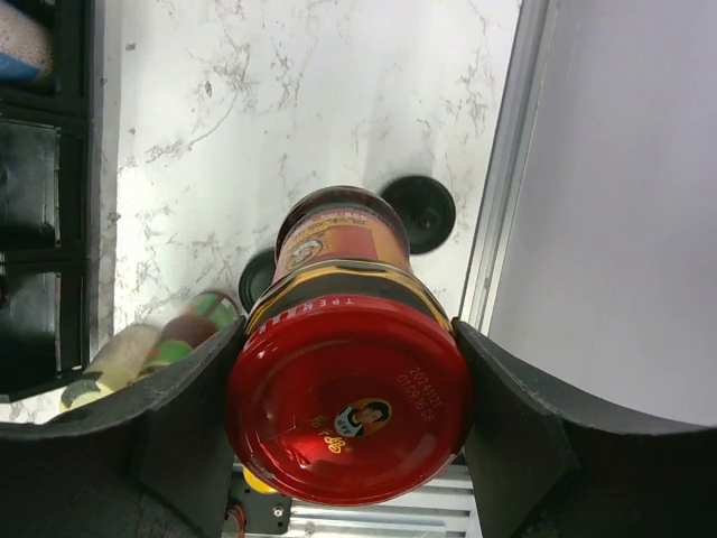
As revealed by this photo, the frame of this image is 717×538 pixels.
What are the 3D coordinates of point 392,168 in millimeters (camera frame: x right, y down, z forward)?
(35, -99, 430)

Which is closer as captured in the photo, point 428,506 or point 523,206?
point 523,206

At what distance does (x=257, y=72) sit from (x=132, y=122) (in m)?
0.123

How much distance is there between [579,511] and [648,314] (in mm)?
274

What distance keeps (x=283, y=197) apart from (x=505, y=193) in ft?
0.782

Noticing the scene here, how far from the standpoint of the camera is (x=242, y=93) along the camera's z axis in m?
0.404

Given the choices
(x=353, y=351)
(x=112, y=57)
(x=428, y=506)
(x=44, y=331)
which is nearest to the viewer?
(x=353, y=351)

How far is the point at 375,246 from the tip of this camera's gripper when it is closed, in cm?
3.0

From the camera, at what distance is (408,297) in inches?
4.34

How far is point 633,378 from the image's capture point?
0.962ft

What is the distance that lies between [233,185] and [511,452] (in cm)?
38.3

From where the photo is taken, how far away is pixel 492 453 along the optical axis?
98 mm

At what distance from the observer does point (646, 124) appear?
1.002 feet

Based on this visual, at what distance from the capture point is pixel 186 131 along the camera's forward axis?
1.332ft

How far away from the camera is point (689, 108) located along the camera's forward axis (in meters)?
0.272

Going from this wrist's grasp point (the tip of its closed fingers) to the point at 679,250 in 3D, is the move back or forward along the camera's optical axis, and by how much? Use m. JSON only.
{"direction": "forward", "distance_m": 0.120}

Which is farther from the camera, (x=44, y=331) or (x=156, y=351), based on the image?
(x=44, y=331)

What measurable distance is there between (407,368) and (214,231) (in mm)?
362

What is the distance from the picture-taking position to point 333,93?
0.411 meters

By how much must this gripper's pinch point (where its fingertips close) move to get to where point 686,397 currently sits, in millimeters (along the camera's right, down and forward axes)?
(194, 53, 104)

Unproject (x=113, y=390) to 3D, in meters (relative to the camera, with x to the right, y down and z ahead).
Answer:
(-0.190, 0.094, 0.340)

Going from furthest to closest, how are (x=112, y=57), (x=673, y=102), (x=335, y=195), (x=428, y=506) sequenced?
(x=428, y=506), (x=112, y=57), (x=673, y=102), (x=335, y=195)

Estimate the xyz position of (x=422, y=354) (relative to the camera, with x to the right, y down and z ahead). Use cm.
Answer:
(1.5, 2.0, 10.2)

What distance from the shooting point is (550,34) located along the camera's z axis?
17.35 inches

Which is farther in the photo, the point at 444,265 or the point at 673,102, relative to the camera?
the point at 444,265

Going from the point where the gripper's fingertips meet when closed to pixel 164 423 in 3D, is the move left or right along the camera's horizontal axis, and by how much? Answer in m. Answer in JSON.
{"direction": "left", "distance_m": 0.032}

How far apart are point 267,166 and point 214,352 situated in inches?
13.14
